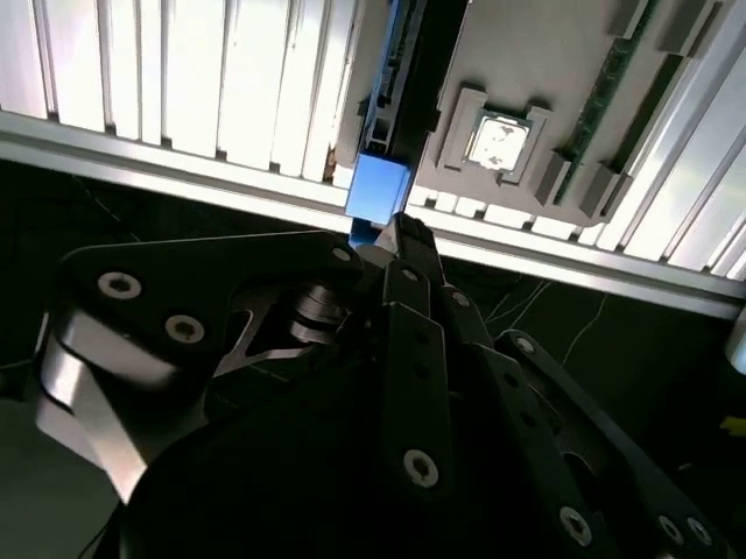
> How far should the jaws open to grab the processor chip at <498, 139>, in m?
approximately 0.036 meters
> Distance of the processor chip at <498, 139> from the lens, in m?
approximately 0.308 meters
